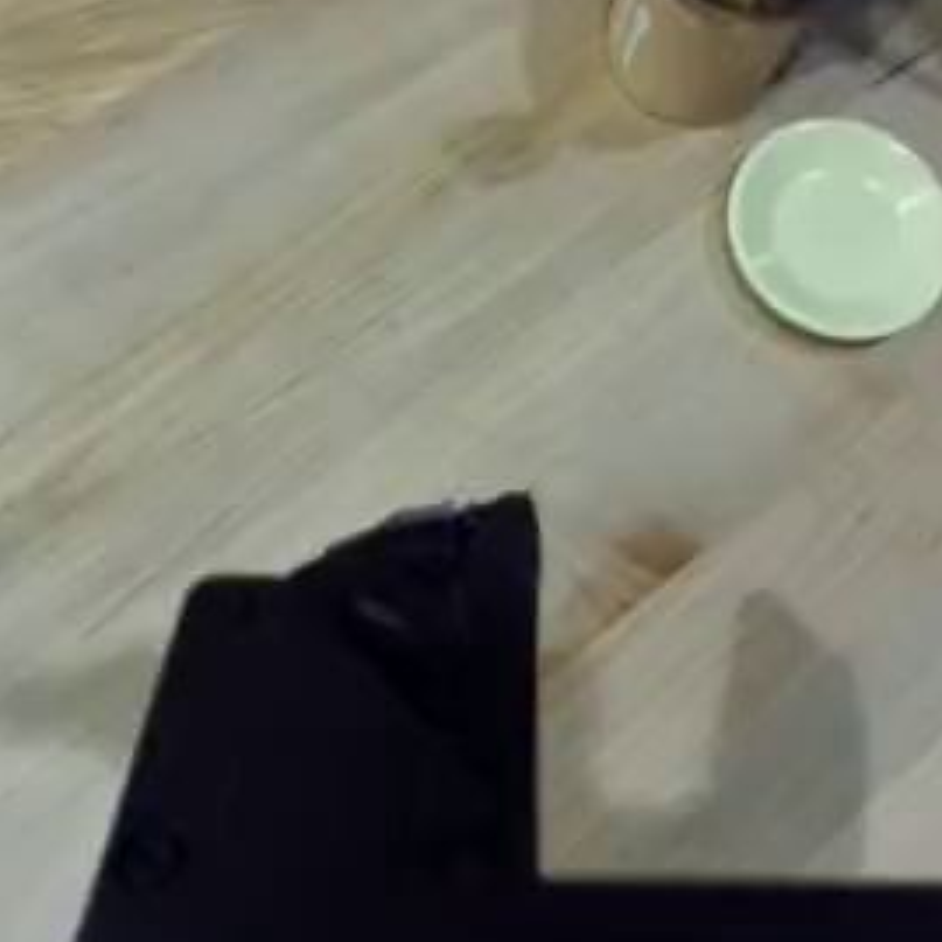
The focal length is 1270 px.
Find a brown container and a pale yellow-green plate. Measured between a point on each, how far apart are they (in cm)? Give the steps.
Brown container: at (698, 54), depth ≈ 41.0 cm
Pale yellow-green plate: at (838, 208), depth ≈ 43.4 cm
Gap in the image plane ≈ 6.8 cm
Depth gap = 43.4 - 41.0 = 2.4 cm
Straight-line distance = sqrt(gap in the image plane^2 + depth gap^2) = sqrt(6.8^2 + 2.4^2) = 7.2 cm
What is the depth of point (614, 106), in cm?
43.5
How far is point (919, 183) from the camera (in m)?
0.435
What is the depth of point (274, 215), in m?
0.406
